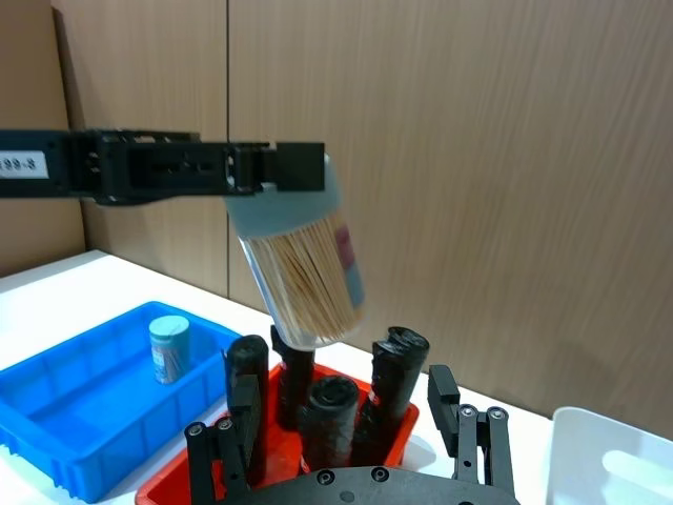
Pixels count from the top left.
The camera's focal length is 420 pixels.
Question: Could you estimate how far pixel (587, 433) is from the camera? Tell me briefly.
Answer: The depth is 41.4 cm.

Question: Check whether pixel (227, 321) lies at a greater depth than pixel (304, 322).
Answer: yep

Question: Let me know the depth of pixel (592, 451). Tell me briefly.
Answer: The camera is 41.7 cm from pixel (592, 451).

Question: Range to pixel (290, 89)? Tell me briefly.
Answer: Pixel (290, 89) sits about 60.4 cm away.

Question: If you stretched a string from pixel (587, 433) straight to pixel (227, 321), how long would it be? Tell me briefly.
Answer: Somewhere around 53.9 cm.

Question: How far away does pixel (468, 237) sit from the point where this was shot? Tell me briefly.
Answer: It's about 54.6 cm away.

